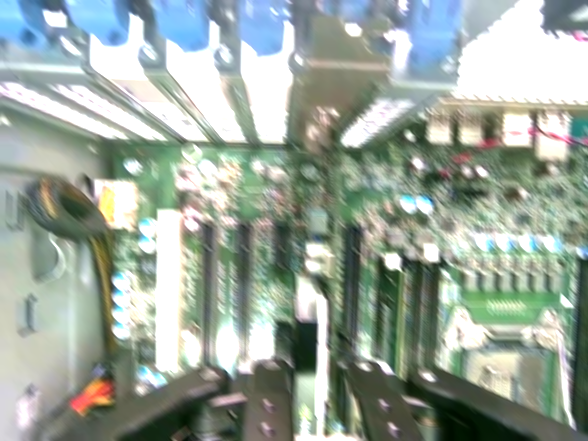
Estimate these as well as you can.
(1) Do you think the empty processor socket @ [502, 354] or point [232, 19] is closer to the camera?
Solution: Looks like point [232, 19].
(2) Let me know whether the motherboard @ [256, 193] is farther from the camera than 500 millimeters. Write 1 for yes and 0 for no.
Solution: 0
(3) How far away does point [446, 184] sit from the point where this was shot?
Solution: Maybe 210 millimeters.
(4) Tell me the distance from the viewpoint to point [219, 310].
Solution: Point [219, 310] sits about 208 millimeters away.
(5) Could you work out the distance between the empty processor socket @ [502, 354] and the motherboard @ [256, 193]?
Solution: Looks like 175 millimeters.
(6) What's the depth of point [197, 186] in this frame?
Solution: Around 205 millimeters.
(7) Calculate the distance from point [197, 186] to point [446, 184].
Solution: Estimated: 144 millimeters.
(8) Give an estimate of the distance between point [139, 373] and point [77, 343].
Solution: Roughly 38 millimeters in a straight line.
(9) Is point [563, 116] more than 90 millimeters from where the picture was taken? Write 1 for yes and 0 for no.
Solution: 1
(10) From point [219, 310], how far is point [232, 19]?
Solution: I'd say 157 millimeters.
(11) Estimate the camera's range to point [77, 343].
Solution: The camera is 181 millimeters from point [77, 343].
